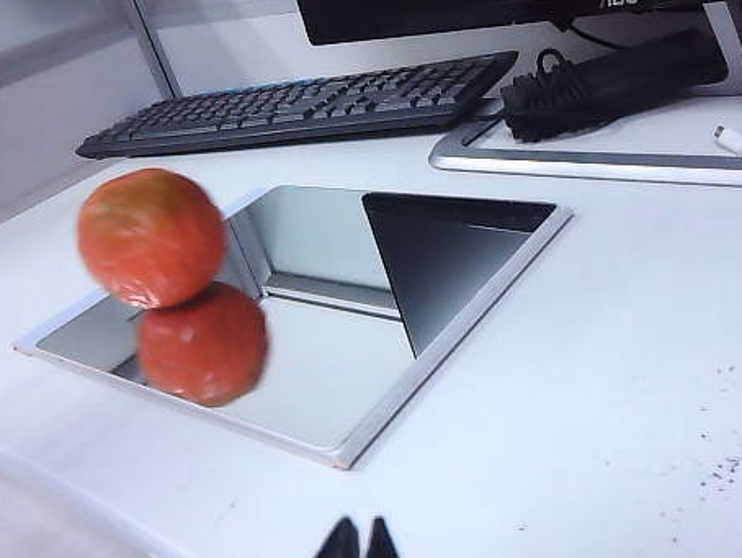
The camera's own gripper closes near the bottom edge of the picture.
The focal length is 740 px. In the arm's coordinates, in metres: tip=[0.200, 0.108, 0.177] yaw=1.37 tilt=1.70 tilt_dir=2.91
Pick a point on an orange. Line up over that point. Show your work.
Orange: at (151, 238)
Where the gripper would land: below the picture
Gap right in the picture: about -0.154 m
Gap up in the picture: about 0.271 m
Picture right, in the arm's axes = (cos(yaw), sin(yaw)) = (cos(1.37), sin(1.37)) = (0.199, 0.980)
Picture up, in the arm's axes = (-sin(yaw), cos(yaw)) = (-0.980, 0.199)
Move = gap right * picture right + gap up * picture up = -0.154 * (0.199, 0.980) + 0.271 * (-0.980, 0.199) = (-0.296, -0.097) m
Target = tip + move = (0.200, 0.108) + (-0.296, -0.097) = (-0.096, 0.011) m
Distance to move = sqrt((-0.296)^2 + (-0.097)^2) = 0.311 m
Lined up before the move (within 0.02 m)? 0.311 >= 0.02, so no
